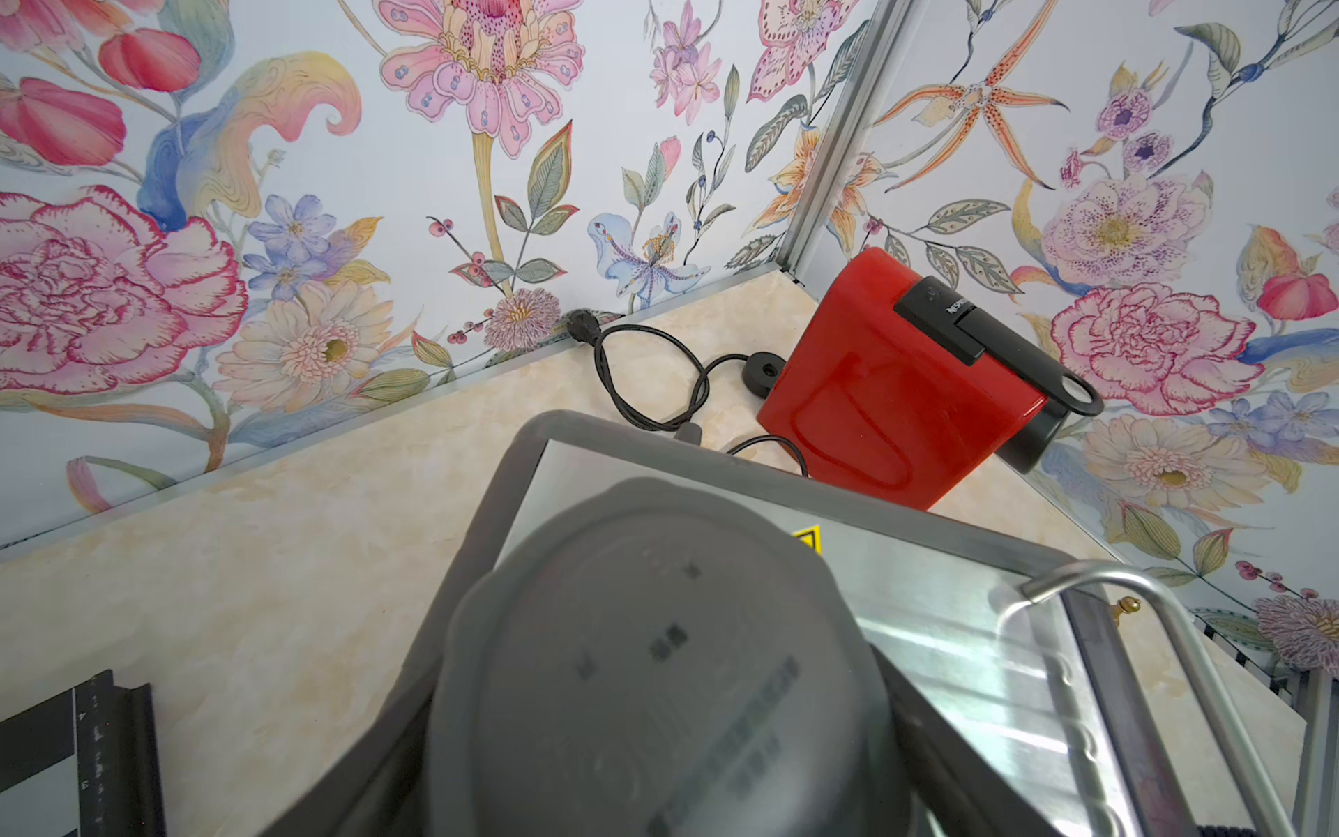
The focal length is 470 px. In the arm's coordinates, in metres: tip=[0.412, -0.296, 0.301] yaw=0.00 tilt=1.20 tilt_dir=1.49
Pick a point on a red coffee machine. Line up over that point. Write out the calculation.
Red coffee machine: pixel (913, 388)
Going straight down, the gripper lands at: (664, 673)
Gap right in the image ≈ 0.237 m
Gap up in the image ≈ 0.244 m
Image right, in the arm's axes = (cos(yaw), sin(yaw)) = (cos(0.00), sin(0.00)) = (1.000, 0.000)
Image up, in the arm's axes = (-sin(yaw), cos(yaw)) = (0.000, 1.000)
Move = gap right × image right + gap up × image up = 0.237 × (1.000, 0.000) + 0.244 × (0.000, 1.000) = (0.237, 0.244) m
New position = tip + move = (0.412, -0.296) + (0.237, 0.244) = (0.649, -0.052) m
Distance to move = √(0.237² + 0.244²) = 0.340 m
Already lined up (within 0.02 m)? 0.340 ≥ 0.02, so no
